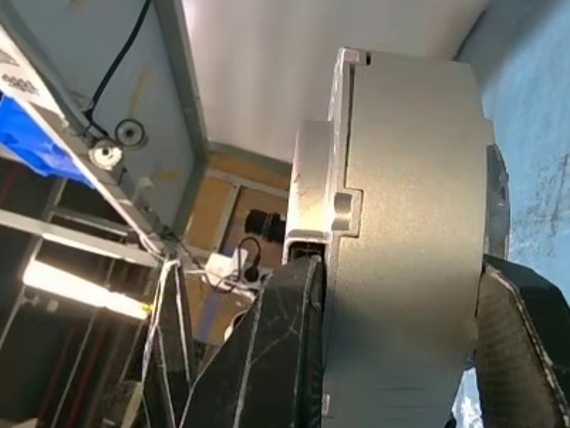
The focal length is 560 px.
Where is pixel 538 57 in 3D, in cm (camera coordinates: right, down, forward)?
(21.7, -13.4, 46.4)

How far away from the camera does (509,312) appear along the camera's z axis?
0.075 m

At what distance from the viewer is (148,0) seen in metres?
0.593

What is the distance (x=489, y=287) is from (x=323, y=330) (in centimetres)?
2.7

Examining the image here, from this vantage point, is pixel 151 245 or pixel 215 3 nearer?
pixel 215 3

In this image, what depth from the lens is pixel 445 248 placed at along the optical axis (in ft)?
0.289

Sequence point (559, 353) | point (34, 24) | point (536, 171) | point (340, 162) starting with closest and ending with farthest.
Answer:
point (559, 353) → point (340, 162) → point (536, 171) → point (34, 24)

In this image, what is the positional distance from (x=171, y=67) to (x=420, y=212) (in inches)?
34.40

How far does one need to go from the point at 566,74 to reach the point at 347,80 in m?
0.355

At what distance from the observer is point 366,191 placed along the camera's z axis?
3.58 inches

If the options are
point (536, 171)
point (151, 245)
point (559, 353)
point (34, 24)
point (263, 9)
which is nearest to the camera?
point (559, 353)

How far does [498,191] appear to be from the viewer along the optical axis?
3.96 inches

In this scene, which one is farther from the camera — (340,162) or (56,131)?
(56,131)

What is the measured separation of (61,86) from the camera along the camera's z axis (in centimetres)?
48.5

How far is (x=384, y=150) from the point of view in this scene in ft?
0.306

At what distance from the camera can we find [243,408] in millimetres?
64

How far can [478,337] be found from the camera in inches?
3.42

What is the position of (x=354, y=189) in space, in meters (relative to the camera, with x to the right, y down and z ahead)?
(0.011, -0.004, 0.091)

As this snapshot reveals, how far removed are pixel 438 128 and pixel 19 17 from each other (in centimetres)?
39.3

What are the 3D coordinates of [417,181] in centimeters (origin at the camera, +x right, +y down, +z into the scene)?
(2.2, -0.5, 9.1)

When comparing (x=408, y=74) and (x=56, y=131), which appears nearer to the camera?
(x=408, y=74)

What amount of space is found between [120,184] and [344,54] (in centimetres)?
65.4
